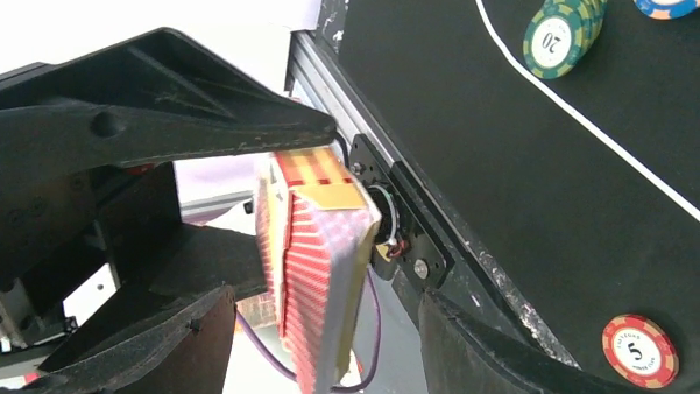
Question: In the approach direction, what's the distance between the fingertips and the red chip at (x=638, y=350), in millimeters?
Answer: 35 mm

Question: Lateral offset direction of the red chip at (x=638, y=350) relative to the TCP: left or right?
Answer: right

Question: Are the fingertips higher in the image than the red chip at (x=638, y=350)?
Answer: yes

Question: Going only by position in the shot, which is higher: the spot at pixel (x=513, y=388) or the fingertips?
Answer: the fingertips

